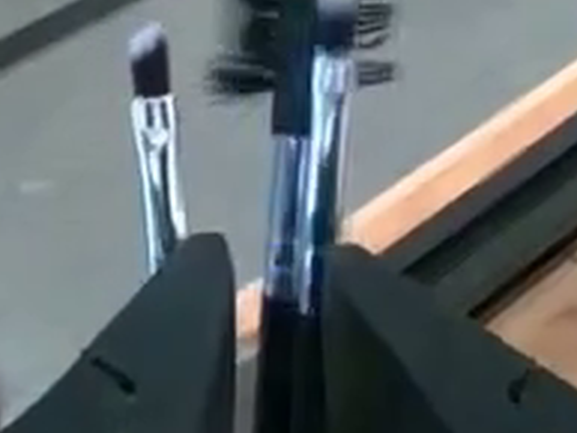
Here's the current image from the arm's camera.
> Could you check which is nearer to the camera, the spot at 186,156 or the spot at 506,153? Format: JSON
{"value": "spot at 506,153"}
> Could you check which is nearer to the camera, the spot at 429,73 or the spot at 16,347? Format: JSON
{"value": "spot at 16,347"}
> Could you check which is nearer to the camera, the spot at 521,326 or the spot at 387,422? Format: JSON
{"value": "spot at 387,422"}
